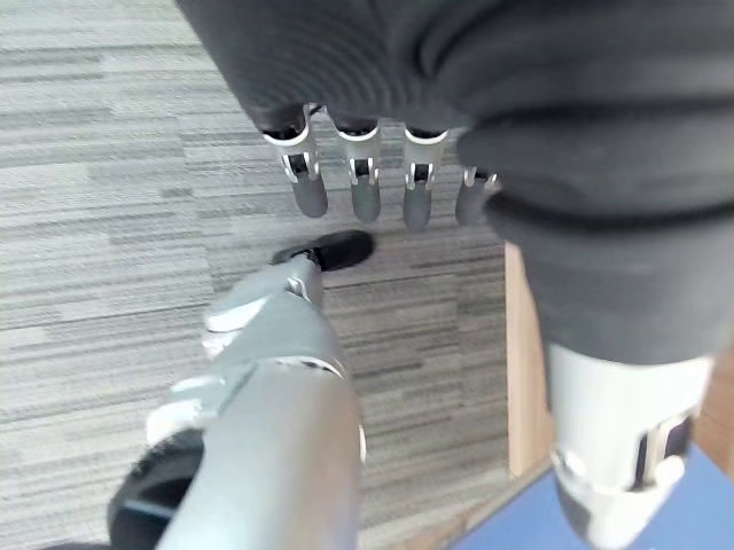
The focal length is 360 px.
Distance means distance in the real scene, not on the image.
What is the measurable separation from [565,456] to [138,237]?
2.149ft

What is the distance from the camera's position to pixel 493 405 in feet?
2.534

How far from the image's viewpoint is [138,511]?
16.4cm

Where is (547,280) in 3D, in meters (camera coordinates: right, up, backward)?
(0.031, 0.003, -0.064)

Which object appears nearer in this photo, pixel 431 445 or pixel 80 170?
pixel 80 170

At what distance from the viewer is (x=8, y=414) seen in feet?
1.907

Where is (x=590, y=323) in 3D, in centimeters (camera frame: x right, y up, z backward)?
(3.7, -0.5, -6.2)

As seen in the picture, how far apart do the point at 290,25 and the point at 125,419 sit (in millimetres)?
744

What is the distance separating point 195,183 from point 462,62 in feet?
1.996

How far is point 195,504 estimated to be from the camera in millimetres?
143

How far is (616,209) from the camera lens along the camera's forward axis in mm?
50

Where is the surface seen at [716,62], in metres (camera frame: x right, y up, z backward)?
(0.037, 0.025, -0.038)

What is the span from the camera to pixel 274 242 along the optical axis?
609 mm

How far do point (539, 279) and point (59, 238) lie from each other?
2.332 ft

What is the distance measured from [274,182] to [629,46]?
0.601m

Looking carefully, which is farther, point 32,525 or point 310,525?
point 32,525

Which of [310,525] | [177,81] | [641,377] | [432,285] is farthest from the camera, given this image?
[432,285]

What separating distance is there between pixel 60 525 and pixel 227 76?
2.918 feet

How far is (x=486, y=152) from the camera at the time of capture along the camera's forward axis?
0.207 feet

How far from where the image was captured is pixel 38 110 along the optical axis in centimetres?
50.9

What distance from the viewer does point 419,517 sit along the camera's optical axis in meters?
0.799

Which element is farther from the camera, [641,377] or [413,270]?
[413,270]

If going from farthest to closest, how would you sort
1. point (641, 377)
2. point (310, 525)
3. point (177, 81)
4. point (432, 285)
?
point (432, 285)
point (177, 81)
point (310, 525)
point (641, 377)
